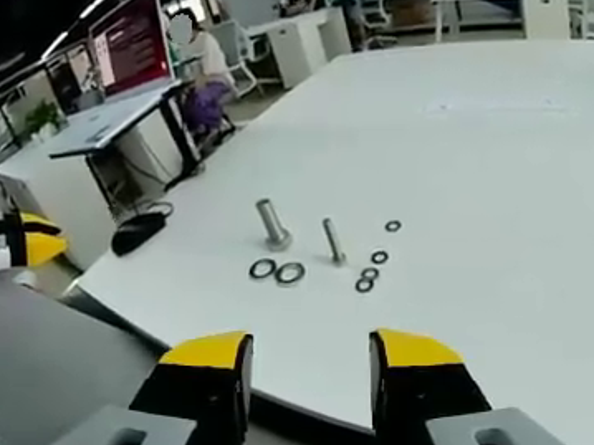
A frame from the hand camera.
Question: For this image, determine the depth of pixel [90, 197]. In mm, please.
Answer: 1988 millimetres

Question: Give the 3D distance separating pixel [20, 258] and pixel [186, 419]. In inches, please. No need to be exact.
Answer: 12 inches

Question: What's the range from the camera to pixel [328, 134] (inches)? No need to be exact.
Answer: 27 inches

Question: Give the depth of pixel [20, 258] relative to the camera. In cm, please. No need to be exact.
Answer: 26 centimetres

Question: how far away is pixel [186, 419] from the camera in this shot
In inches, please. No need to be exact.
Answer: 3 inches

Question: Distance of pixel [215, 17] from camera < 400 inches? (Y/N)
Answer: Y

